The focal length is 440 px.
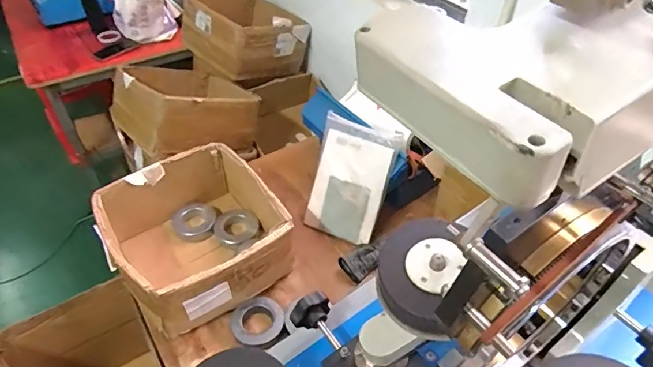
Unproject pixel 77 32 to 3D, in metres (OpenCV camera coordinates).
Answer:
(-1.018, -0.618, 1.810)

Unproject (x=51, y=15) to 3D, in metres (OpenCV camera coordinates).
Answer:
(-1.135, -0.692, 1.832)

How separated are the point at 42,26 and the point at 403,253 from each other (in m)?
2.053

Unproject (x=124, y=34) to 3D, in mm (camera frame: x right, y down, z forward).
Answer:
(-797, -587, 1754)

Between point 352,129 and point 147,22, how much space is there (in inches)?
45.71

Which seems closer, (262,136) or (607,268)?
(607,268)

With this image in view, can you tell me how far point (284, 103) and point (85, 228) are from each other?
1.021 meters

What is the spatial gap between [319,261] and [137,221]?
45.0 centimetres

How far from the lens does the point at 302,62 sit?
161.4 centimetres

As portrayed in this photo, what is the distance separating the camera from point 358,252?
1021mm

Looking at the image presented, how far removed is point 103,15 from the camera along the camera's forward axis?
1881 millimetres

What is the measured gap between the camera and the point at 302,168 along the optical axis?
1.348 metres

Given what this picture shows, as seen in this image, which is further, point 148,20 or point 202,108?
point 148,20

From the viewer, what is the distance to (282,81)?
1576 millimetres

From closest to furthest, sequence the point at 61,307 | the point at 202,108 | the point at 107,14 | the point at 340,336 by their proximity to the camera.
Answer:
the point at 340,336
the point at 61,307
the point at 202,108
the point at 107,14

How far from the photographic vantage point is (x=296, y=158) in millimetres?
1347

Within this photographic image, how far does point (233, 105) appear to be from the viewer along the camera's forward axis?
123.6cm

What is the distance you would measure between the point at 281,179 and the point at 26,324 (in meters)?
0.722

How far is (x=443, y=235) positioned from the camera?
1.733 feet

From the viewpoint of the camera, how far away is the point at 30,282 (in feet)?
5.803

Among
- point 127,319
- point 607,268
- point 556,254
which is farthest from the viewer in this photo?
point 127,319

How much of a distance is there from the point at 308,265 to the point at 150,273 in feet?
1.181

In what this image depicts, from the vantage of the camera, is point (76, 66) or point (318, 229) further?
point (76, 66)
